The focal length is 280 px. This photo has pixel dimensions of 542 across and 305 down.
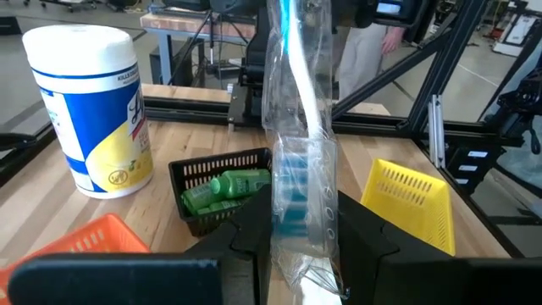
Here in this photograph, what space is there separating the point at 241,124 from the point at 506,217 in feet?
6.66

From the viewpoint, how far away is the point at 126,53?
0.32 metres

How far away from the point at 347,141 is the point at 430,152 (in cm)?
17.8

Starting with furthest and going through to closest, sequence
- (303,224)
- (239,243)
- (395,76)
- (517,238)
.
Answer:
(517,238)
(395,76)
(303,224)
(239,243)

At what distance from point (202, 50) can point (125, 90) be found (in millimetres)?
2462

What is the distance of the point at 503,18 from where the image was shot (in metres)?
4.56

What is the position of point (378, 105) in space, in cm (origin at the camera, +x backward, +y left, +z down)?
(-78.2, -30.2, -14.1)

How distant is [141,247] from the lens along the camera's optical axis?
276 mm

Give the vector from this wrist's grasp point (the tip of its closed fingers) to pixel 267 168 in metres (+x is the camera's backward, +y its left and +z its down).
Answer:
(-0.346, 0.020, 0.003)

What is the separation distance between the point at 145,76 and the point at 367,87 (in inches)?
90.29

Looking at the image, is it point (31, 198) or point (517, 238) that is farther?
point (517, 238)

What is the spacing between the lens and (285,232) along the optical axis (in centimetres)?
8.7

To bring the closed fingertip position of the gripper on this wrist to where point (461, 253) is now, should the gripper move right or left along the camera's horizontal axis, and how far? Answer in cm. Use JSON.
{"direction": "right", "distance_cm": 25.6}

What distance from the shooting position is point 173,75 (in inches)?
66.89

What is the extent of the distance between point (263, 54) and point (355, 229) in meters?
0.48

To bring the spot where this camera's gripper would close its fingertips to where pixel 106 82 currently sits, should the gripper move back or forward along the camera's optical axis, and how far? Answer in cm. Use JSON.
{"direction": "forward", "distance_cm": 19.8}

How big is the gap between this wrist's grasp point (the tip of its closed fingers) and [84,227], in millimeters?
279

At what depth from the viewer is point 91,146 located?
0.34 metres

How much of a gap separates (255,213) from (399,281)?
4.1cm

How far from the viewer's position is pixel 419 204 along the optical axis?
0.45 m

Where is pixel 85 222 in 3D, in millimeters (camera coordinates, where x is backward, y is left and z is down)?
(-358, 246, 89)

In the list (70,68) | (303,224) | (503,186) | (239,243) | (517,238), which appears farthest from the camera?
(503,186)

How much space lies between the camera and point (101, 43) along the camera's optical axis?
0.30m

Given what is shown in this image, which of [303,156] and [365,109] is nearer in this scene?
[303,156]

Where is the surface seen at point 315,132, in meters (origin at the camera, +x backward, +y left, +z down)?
(-0.090, -0.014, -0.007)

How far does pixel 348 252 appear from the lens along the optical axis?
0.08 metres
